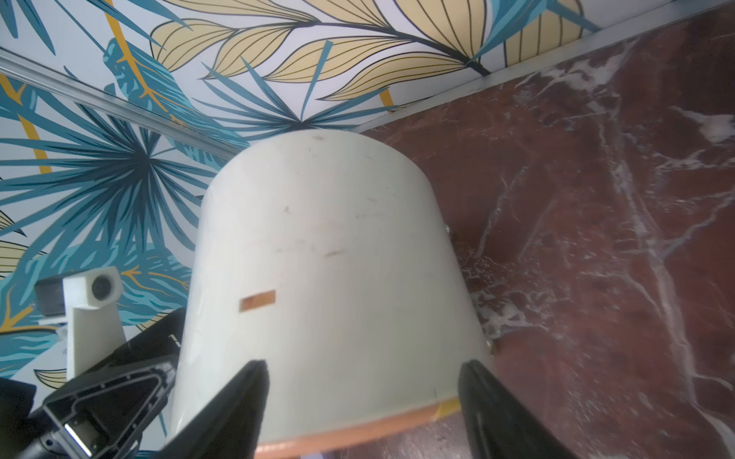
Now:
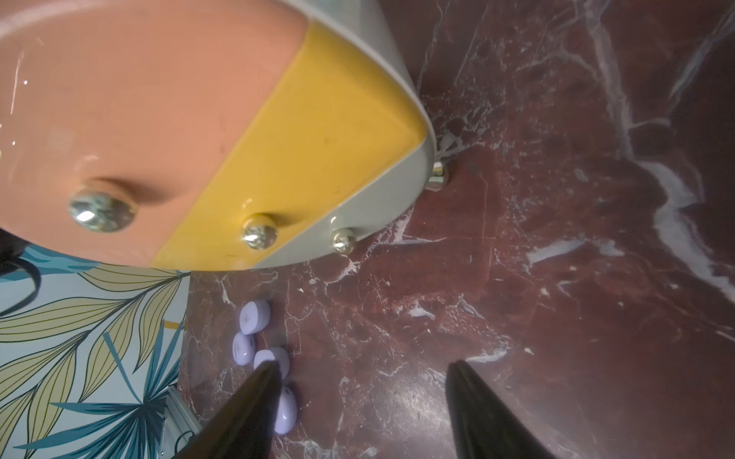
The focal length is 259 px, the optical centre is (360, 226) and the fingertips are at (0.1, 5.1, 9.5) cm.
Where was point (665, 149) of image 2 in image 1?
[727, 411]
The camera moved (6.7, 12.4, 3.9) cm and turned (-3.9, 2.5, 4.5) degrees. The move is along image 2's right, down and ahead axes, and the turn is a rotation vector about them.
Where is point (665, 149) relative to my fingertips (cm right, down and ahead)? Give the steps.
Same point in image 1: (727, 411)
Lens distortion: small, but non-square pixels can throw off triangulation
Depth by eye ≈ 14.8 cm
Right of the camera ≈ 17.5 cm
Down from the camera ≈ -4.1 cm
Offset = (right, down, depth) − fingertips = (17.5, -4.1, 14.8) − (0.1, 5.1, 9.5) = (17.4, -9.2, 5.3) cm
Is that point where the fingertips would close? no
